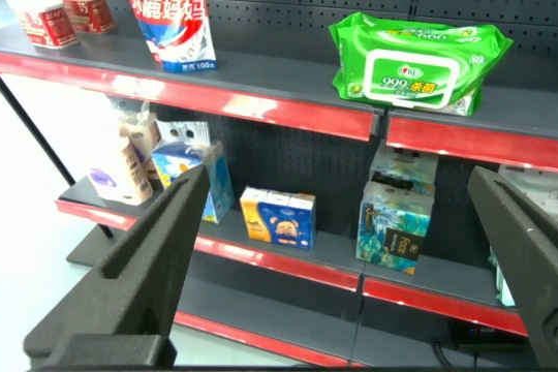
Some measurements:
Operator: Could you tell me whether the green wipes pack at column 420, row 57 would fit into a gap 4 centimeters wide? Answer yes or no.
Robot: No.
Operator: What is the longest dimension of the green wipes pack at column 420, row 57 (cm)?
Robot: 18.8
